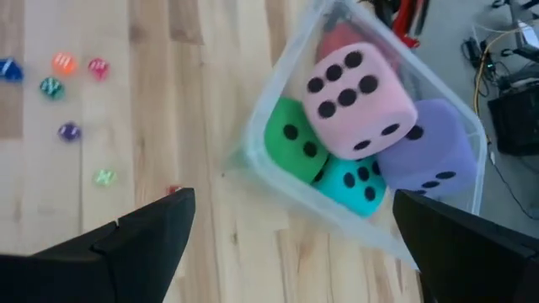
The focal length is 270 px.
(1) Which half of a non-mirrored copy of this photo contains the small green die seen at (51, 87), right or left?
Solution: left
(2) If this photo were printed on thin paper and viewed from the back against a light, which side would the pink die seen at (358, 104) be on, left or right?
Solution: left
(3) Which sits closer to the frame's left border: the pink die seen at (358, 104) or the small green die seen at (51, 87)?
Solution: the small green die
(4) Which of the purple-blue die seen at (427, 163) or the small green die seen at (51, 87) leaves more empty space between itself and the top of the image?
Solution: the purple-blue die
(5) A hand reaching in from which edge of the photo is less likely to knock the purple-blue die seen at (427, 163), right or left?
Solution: left
